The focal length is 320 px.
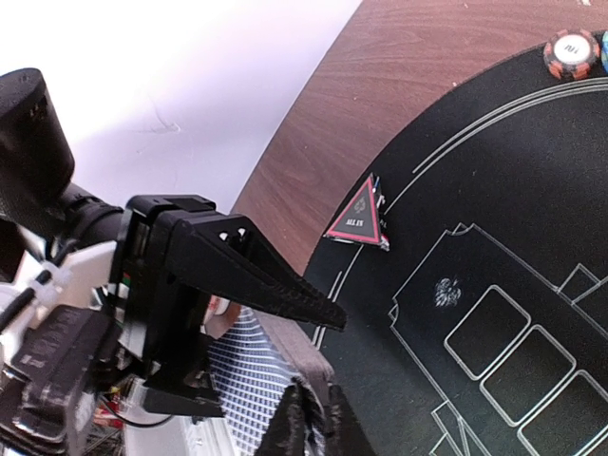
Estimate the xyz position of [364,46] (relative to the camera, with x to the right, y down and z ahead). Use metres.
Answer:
(0.072, -0.231, 0.368)

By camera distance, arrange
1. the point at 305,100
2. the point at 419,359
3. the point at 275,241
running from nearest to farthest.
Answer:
the point at 419,359
the point at 275,241
the point at 305,100

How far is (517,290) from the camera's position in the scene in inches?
5.84

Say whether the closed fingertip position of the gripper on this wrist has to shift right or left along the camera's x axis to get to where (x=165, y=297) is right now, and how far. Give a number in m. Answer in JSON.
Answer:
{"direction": "left", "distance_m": 0.064}

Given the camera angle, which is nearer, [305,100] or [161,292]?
[161,292]

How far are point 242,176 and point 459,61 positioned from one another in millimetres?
391

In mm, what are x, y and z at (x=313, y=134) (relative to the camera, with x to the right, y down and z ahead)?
(6, -111, 384)

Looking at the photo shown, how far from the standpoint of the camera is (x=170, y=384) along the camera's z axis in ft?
0.430

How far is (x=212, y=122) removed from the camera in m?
0.486

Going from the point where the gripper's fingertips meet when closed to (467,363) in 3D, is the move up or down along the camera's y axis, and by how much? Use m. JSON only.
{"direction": "down", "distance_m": 0.023}

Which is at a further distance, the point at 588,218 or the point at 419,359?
the point at 419,359

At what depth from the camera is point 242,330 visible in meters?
0.135

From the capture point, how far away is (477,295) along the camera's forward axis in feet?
0.547

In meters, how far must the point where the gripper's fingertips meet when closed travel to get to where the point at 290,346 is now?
0.021

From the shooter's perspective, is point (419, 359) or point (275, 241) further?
point (275, 241)

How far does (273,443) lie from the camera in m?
0.060

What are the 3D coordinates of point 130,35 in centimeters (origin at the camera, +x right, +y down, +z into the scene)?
(-26.5, -28.3, 37.2)

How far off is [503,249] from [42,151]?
0.807 feet

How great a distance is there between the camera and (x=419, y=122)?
0.249 meters

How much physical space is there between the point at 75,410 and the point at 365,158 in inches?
11.10

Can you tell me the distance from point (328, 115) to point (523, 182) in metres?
0.258

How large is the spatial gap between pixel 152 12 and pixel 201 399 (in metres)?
0.499

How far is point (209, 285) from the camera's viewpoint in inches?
4.67

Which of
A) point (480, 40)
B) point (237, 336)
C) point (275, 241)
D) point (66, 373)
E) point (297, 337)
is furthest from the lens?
point (275, 241)

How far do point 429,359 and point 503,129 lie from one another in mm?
157

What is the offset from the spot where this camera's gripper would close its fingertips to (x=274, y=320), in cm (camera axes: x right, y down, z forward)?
(-1.6, -1.7, 3.3)

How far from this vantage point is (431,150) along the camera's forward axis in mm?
231
